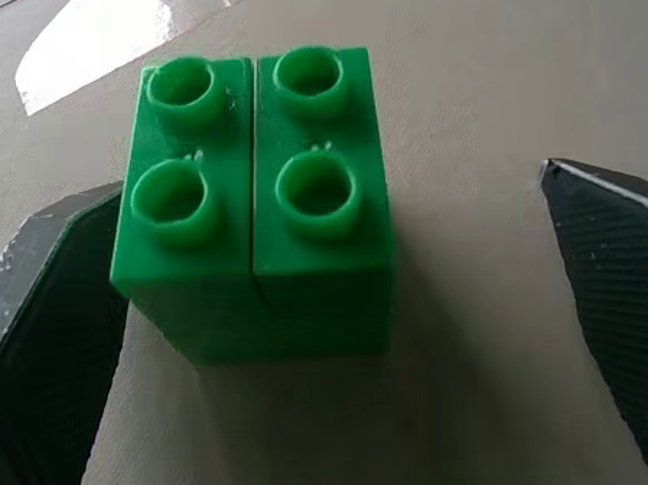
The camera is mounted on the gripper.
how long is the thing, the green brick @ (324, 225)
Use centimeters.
Approx. 4.6 cm
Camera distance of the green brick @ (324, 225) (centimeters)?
Approx. 6.7 cm
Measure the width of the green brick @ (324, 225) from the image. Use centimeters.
Approx. 1.6 cm
